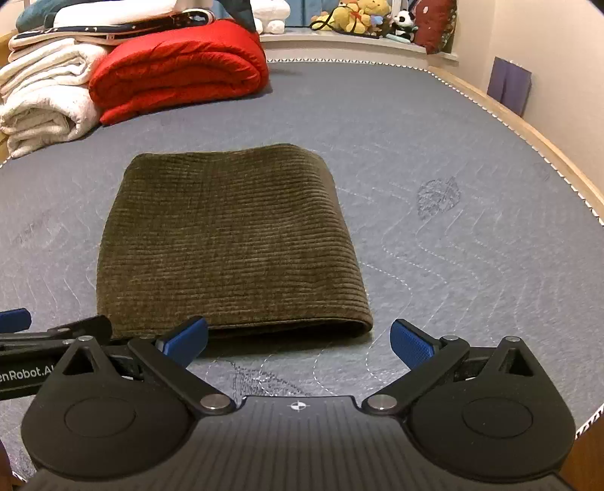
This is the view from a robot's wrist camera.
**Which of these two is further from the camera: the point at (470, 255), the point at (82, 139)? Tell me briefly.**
The point at (82, 139) is further.

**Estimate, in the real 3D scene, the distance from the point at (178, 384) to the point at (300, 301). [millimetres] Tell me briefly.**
Best guess: 176 mm.

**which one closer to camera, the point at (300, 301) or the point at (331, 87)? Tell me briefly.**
The point at (300, 301) is in front.

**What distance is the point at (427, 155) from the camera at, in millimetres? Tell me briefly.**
That's 554 mm.

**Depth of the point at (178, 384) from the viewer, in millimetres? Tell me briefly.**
Estimated at 64 mm.

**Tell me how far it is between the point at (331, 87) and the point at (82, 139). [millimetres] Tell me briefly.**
I'd say 905 mm.

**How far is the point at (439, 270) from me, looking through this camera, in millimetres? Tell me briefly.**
I'd estimate 341 mm.

